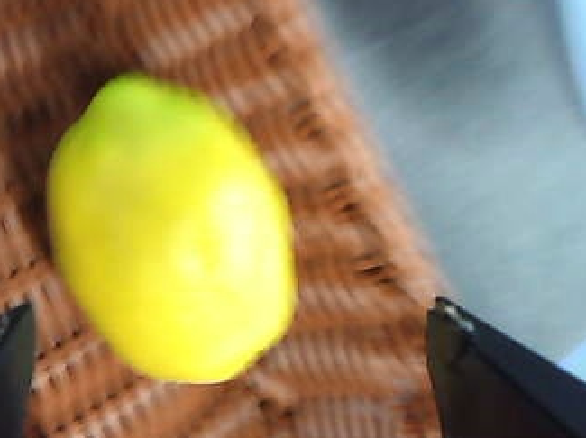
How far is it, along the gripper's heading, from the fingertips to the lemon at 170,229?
2.0 inches.

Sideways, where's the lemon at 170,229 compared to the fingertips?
Left: 0.6 inches.

